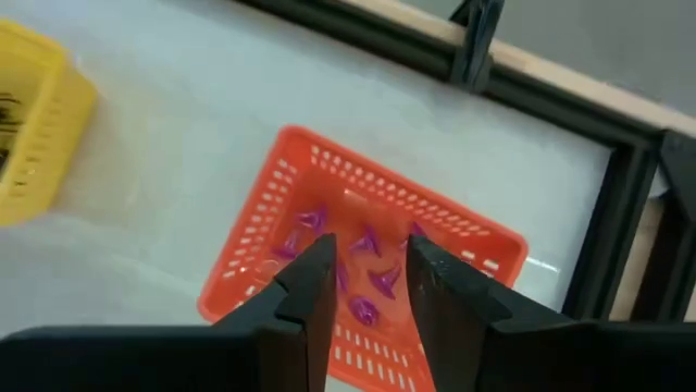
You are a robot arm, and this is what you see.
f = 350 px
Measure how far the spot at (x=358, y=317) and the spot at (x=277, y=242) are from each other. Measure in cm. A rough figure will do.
That's roughly 8 cm.
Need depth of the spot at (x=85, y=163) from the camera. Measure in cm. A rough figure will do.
Close to 23 cm.
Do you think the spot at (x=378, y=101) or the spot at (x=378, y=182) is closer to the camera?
The spot at (x=378, y=182) is closer to the camera.
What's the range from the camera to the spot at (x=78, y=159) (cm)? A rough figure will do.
23 cm, roughly.
